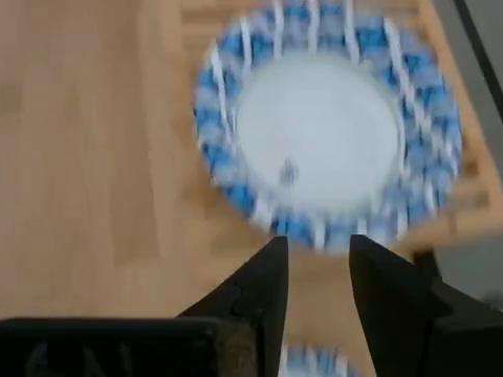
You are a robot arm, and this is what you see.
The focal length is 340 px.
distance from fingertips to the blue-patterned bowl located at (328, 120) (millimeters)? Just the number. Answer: 143
